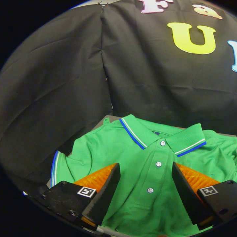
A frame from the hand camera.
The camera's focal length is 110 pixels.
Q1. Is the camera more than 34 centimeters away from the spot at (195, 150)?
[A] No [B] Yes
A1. [A] No

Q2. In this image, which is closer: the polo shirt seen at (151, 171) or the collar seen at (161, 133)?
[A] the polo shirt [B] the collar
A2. [A] the polo shirt

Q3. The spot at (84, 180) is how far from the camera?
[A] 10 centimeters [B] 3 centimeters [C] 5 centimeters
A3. [A] 10 centimeters

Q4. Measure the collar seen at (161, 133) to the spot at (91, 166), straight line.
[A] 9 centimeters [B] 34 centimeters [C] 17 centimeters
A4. [C] 17 centimeters

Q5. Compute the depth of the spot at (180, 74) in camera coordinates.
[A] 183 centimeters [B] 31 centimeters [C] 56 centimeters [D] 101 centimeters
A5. [C] 56 centimeters

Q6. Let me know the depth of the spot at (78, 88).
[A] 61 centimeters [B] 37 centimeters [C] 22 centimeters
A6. [A] 61 centimeters

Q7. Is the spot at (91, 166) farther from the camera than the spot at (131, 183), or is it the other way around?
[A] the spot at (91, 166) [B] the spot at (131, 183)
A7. [A] the spot at (91, 166)

